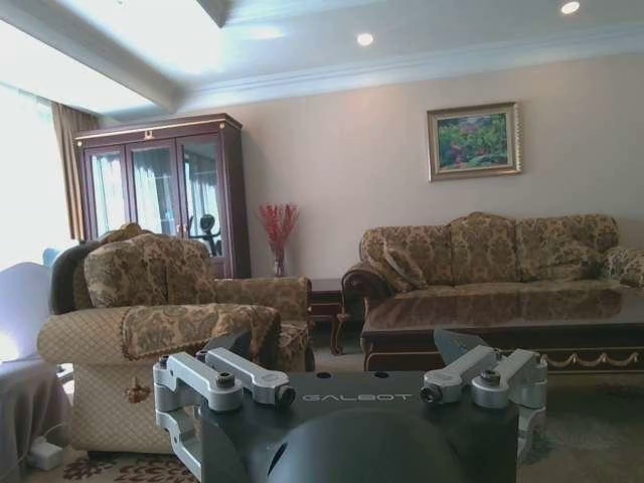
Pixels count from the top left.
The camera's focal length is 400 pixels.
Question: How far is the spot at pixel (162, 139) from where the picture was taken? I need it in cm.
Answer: 345.4 centimetres

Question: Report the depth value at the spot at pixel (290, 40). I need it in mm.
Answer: 3056 millimetres

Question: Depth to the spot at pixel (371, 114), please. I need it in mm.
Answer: 3552 millimetres

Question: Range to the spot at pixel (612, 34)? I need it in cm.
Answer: 318.0 centimetres

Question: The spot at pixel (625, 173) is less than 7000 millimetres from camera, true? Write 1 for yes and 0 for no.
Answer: 1

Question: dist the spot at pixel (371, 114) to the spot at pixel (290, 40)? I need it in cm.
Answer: 94.4 centimetres

